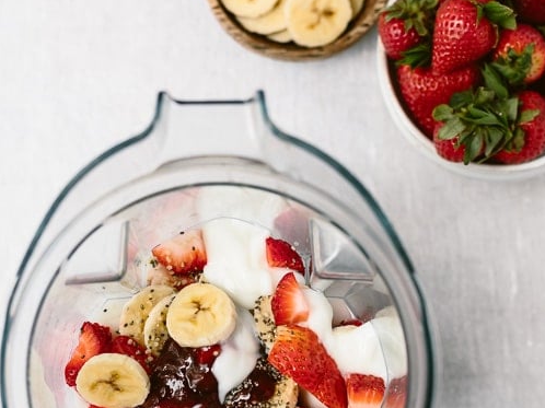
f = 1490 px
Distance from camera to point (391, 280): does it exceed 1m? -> no
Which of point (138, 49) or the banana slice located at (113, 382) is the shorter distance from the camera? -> the banana slice located at (113, 382)
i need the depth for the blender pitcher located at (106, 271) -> 70.3cm
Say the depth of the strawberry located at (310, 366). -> 67.1cm
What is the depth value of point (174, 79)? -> 77.2cm
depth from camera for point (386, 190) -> 76.2cm
